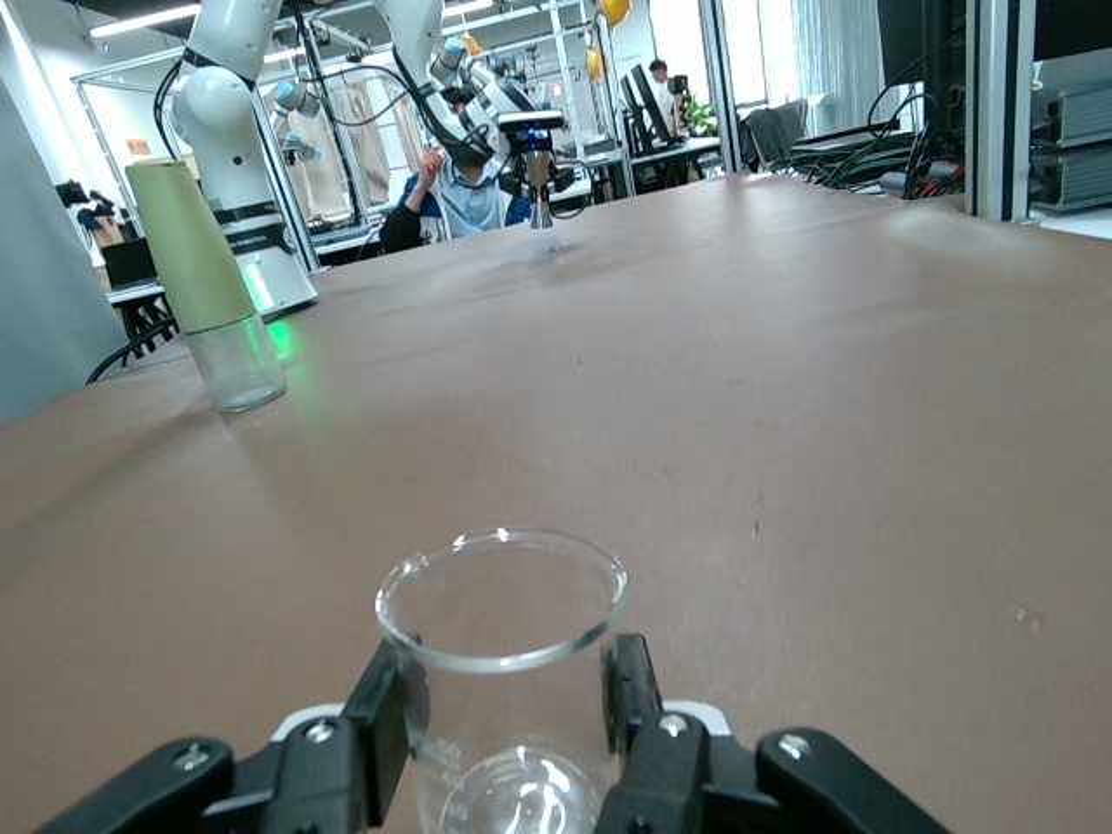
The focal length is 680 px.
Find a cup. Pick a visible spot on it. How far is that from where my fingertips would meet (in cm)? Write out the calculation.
Where the fingertips would meet: pixel (515, 664), depth ≈ 16.4 cm
Cup: pixel (496, 621), depth ≈ 17.0 cm
Forward = object depth - fingertip depth = 17.0 - 16.4 = 0.6 cm
Right of the fingertips ≈ -0.5 cm
Down from the fingertips ≈ -0.9 cm
Straight-line distance = √(forward² + right² + down²) = √(0.6² + (-0.5)² + (-0.9)²) = 1.2 cm
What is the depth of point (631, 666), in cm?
14.0
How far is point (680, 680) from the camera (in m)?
0.224
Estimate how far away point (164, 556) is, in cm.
39.7
